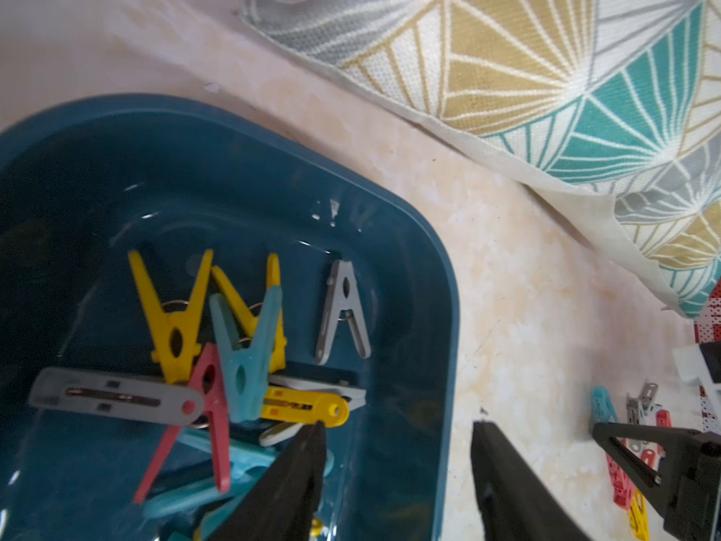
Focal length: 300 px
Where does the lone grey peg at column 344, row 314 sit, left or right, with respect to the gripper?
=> Left.
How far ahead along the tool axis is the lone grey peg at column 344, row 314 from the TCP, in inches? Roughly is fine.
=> 3 inches.
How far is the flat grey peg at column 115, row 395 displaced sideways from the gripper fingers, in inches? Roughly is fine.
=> 4 inches left.
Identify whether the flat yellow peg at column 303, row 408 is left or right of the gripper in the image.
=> Left.
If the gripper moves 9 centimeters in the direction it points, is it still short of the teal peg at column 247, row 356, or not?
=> No.
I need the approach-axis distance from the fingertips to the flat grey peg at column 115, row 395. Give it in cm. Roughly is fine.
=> 2 centimeters.
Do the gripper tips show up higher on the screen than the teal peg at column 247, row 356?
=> No.
